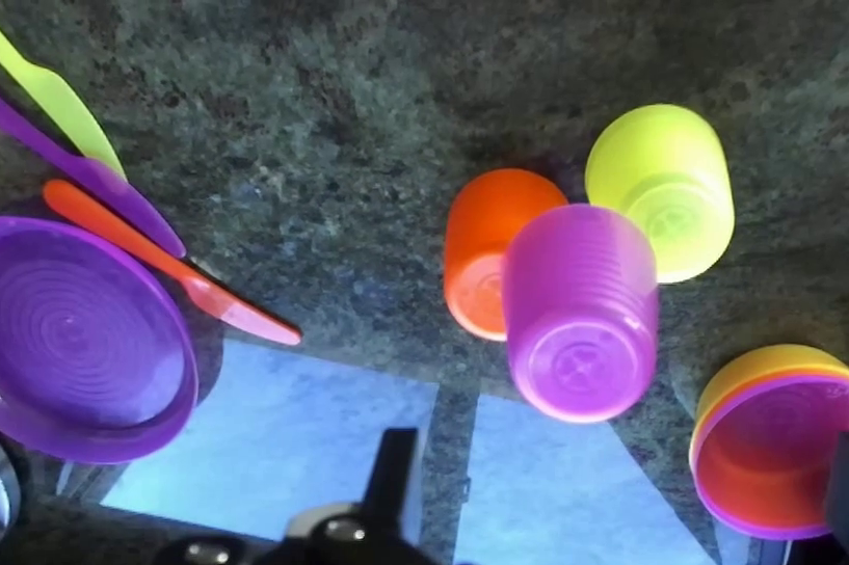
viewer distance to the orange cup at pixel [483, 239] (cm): 37.3
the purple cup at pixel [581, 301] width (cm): 6.3
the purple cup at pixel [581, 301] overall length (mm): 93
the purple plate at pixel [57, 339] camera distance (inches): 20.2
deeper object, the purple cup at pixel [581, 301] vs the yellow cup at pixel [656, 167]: yellow cup
